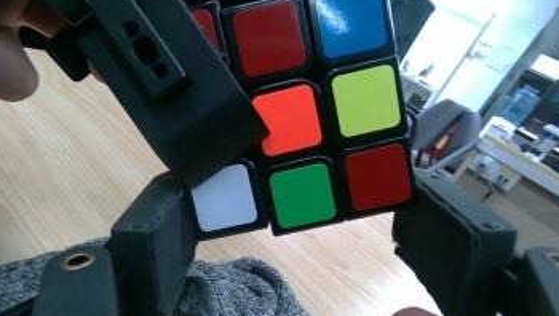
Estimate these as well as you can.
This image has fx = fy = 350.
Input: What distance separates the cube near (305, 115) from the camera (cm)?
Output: around 8.3 cm
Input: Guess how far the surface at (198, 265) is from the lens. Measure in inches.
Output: around 6.4 in
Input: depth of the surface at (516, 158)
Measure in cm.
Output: around 136.8 cm
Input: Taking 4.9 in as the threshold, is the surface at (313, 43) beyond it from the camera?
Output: nope
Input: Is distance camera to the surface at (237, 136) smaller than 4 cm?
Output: nope
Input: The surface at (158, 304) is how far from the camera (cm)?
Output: around 6.7 cm
